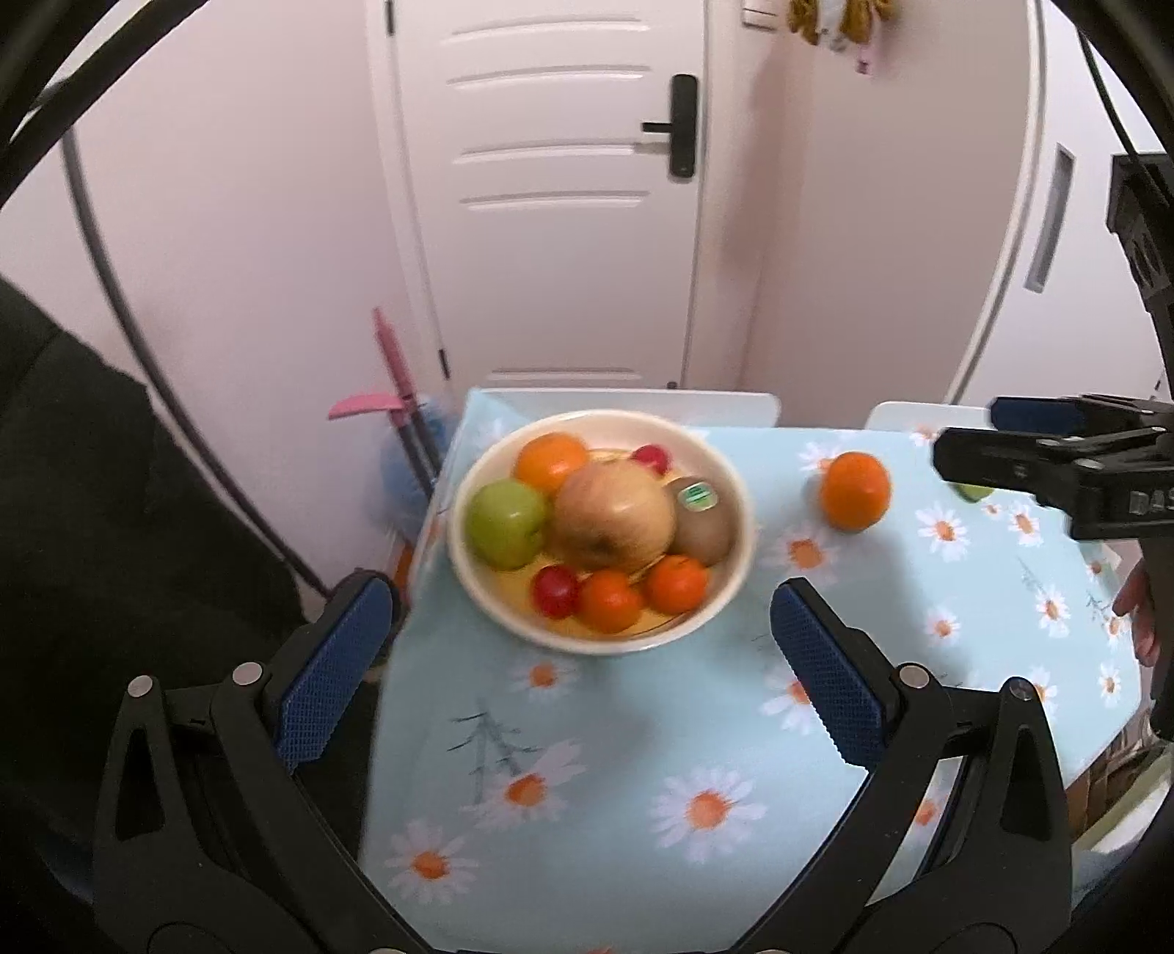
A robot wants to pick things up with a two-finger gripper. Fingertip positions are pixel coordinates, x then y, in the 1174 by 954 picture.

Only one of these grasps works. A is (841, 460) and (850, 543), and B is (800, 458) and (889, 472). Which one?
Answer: A

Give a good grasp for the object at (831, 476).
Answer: [[811, 474], [891, 526]]

